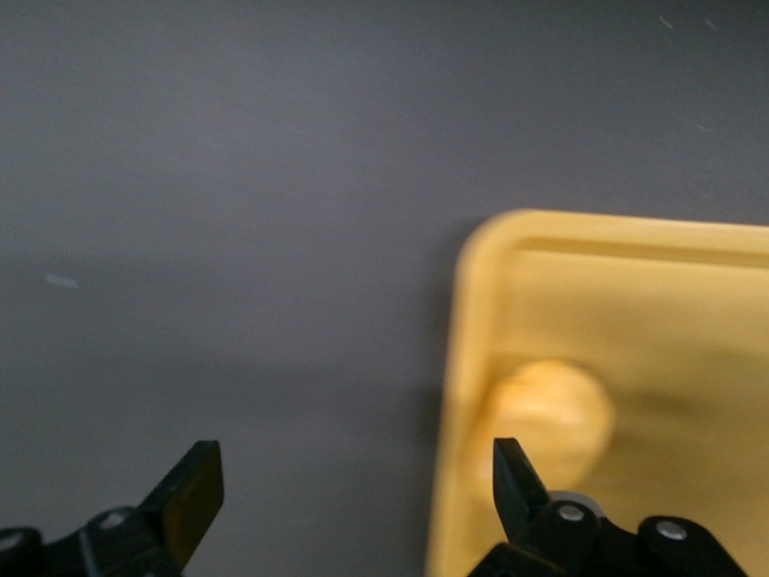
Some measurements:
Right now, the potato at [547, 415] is 13.3cm from the gripper tips.
